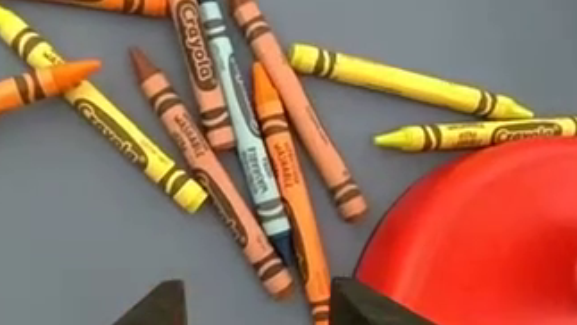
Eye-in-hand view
Relative to the camera, point (349,188) sits at a depth of 8 in.
Going straight from point (36,2) to point (347,54) covers 4 in.
The camera is separated from point (568,288) by 7 in.
The distance between the lens and point (426,147) is 8 in.
The z-distance from the camera to point (83,181) is 7 in.
Of point (347,54) and point (124,263), the one nearer the lens is point (124,263).
